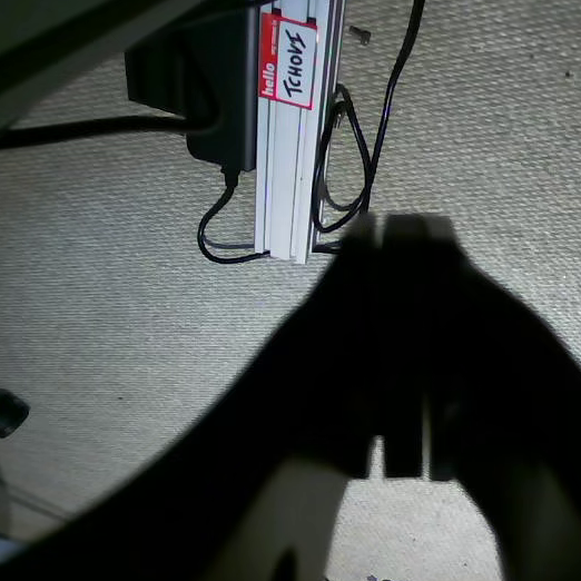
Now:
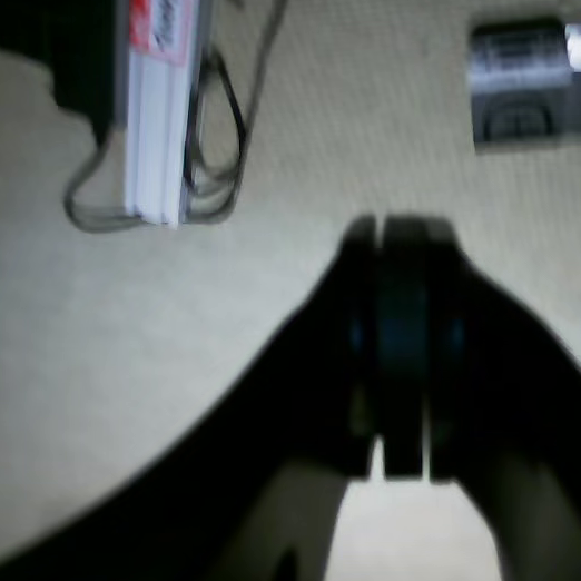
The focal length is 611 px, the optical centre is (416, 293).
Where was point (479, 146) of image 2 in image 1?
out of view
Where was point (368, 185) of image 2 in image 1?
[499, 215]
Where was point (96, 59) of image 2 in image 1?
[226, 107]
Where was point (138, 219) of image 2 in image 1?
[267, 255]
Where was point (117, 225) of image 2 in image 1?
[246, 257]
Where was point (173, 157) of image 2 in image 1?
[301, 196]
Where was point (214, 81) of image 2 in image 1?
[341, 121]
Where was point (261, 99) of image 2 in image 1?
[387, 132]
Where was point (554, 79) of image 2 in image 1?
out of view
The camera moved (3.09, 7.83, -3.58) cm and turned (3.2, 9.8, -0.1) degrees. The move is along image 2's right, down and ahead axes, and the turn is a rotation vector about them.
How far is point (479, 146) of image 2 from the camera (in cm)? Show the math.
In image 1: out of view, so can't triangulate
Depth by eye ~ 65.9 cm
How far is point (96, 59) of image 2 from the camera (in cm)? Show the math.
In image 1: (226, 107)
Lens distortion: small
With the camera's turn undone = (226, 107) rotated by (-3.2, -9.8, 0.1) degrees = (108, 131)
Shift in y = 131 - 59 = 72 px
Pixels from centre = 131 - 293 = -162 px
Depth = (focal length * move down - pixels from centre * move ahead) / shift = (611 * 7.83 - (-162) * (-3.58)) / 72 = (4784.13 - 579.96) / 72 = 4204.17 / 72 = 58.4 cm
